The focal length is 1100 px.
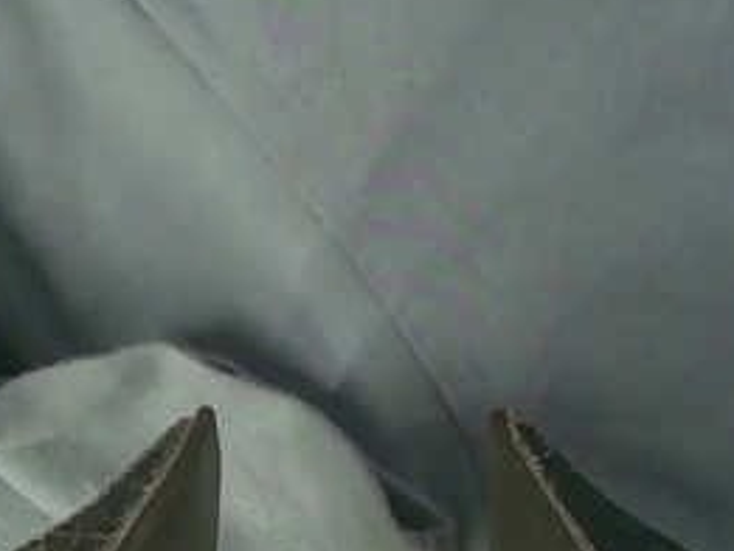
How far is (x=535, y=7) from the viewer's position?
0.15 metres

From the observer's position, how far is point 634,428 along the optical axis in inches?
6.10

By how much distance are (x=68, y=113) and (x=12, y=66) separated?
0.051 feet

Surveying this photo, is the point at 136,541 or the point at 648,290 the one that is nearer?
the point at 136,541

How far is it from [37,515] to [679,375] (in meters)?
0.13

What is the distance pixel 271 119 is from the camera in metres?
0.17

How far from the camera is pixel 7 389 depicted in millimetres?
198

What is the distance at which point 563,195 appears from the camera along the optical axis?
15.3cm

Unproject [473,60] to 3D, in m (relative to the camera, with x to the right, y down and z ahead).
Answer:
(0.015, -0.030, 0.156)

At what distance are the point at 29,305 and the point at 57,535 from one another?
117 mm

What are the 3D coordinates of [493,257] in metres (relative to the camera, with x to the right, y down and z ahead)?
(0.018, -0.003, 0.161)

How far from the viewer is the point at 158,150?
0.19 metres

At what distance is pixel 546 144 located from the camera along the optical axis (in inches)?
6.01

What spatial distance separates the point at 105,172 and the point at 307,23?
0.168 ft

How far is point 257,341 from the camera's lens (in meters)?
0.19

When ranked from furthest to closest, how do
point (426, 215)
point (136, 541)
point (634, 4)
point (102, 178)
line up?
point (102, 178), point (426, 215), point (634, 4), point (136, 541)

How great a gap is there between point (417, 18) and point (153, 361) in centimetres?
6.9

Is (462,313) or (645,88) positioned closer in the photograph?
(645,88)

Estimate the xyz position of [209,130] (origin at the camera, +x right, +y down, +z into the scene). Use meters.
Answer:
(-0.026, -0.024, 0.182)

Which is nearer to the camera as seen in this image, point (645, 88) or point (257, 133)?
point (645, 88)

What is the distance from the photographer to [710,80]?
140 mm

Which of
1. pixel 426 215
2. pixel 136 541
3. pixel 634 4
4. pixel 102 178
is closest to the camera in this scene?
pixel 136 541

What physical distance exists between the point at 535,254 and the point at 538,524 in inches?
2.25
